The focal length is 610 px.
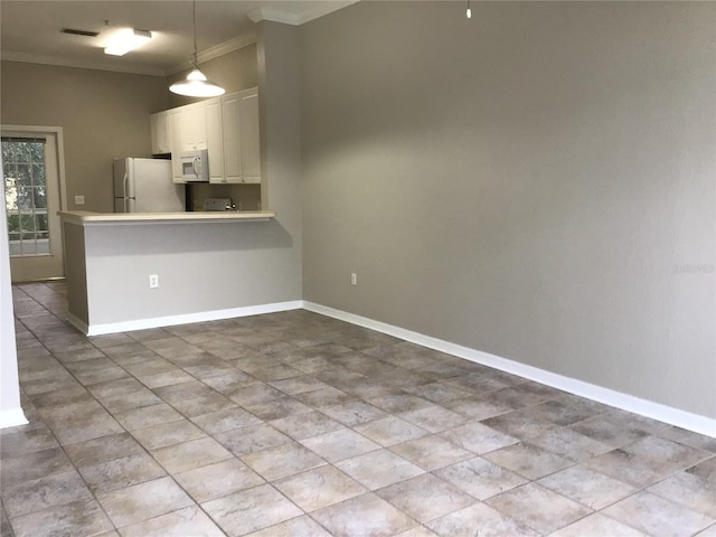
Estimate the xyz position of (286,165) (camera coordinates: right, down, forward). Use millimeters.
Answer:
(-661, -963, 5648)

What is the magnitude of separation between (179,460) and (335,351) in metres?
1.86

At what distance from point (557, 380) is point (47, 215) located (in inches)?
259

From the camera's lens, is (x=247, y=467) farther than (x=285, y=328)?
No

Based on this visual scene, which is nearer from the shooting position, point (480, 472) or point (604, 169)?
point (480, 472)

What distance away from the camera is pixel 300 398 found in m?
3.42

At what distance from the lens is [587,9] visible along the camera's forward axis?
127 inches

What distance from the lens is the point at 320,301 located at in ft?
18.7

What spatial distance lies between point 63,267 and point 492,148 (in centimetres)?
610

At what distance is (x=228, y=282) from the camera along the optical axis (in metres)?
5.52

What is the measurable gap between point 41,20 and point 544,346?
5.32 meters

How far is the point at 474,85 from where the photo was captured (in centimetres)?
394

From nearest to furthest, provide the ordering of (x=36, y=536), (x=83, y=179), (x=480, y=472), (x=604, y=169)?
(x=36, y=536)
(x=480, y=472)
(x=604, y=169)
(x=83, y=179)

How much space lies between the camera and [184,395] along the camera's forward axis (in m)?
3.47

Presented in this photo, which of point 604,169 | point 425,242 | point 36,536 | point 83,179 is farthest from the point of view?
point 83,179

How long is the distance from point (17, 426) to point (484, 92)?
3259 millimetres

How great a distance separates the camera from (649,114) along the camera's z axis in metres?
3.01

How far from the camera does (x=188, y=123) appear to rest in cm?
704

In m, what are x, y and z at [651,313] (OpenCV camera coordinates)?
(1.50, 0.23, 3.10)

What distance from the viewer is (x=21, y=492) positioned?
236cm

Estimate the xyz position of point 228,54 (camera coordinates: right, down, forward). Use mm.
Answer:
(-1422, -2357, 6680)

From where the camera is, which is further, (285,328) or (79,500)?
(285,328)

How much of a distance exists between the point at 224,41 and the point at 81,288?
311cm
